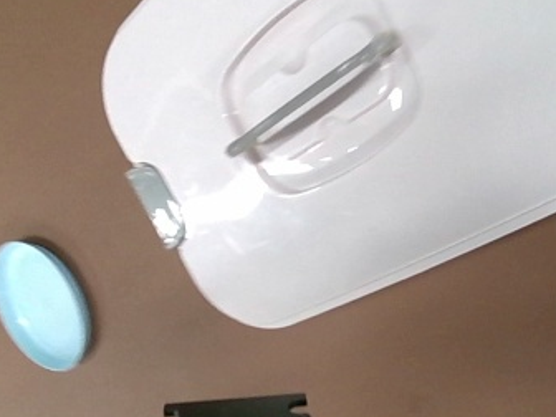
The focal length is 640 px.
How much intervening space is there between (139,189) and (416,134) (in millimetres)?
217

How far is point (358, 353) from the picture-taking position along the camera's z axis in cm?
60.2

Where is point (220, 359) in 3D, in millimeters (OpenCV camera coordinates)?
(-64, 171, 712)

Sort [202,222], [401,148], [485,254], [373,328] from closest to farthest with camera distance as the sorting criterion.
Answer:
1. [401,148]
2. [202,222]
3. [485,254]
4. [373,328]

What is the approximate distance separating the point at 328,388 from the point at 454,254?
1.039ft

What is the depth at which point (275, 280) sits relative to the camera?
1.413ft

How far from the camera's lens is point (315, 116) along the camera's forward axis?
0.384 metres

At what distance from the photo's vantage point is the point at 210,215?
0.446 metres

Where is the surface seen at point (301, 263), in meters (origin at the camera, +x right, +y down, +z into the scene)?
(0.016, 0.036, 0.416)

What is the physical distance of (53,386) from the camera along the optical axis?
0.926 meters

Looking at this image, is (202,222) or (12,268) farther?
(12,268)

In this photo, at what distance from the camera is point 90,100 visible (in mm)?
718

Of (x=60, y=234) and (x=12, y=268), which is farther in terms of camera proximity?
(x=12, y=268)

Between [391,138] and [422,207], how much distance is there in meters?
0.043

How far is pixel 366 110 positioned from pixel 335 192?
0.178 feet

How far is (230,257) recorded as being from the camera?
0.446m

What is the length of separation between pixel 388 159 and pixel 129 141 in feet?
0.656

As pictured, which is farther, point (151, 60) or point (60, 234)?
point (60, 234)

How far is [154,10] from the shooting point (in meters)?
0.430

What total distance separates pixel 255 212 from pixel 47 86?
439 mm

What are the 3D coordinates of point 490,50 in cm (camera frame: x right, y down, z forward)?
(10.4, -7.7, 31.8)

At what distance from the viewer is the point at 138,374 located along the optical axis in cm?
80.6

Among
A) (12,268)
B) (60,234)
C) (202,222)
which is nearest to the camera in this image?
(202,222)
